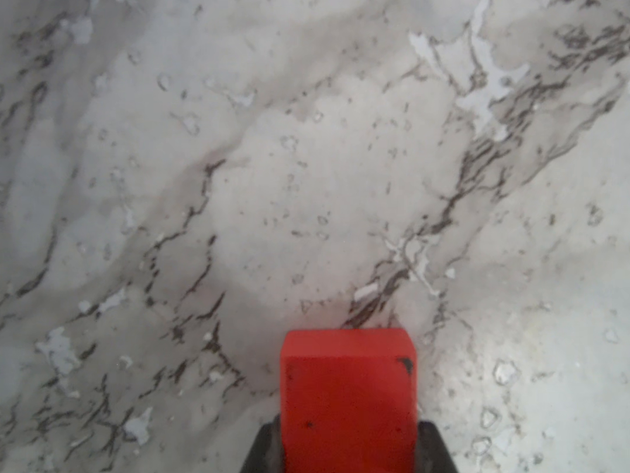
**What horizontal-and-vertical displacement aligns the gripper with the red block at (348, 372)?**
0.2 cm right, then 2.5 cm up

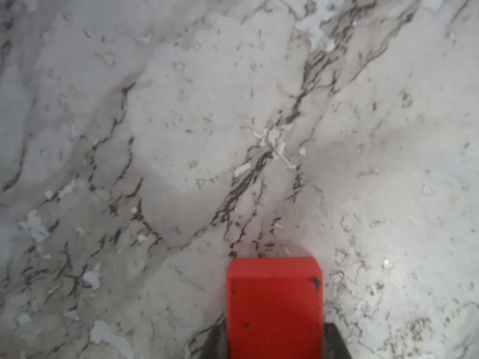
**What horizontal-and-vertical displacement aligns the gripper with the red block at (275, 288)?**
0.2 cm right, then 2.5 cm up

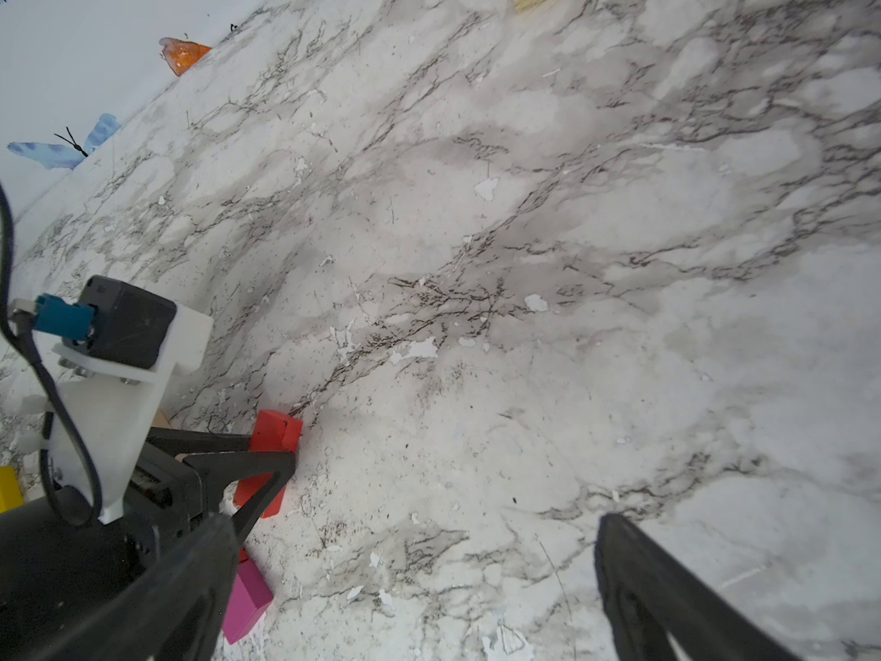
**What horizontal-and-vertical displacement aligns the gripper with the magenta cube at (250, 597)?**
9.8 cm left, then 15.6 cm down

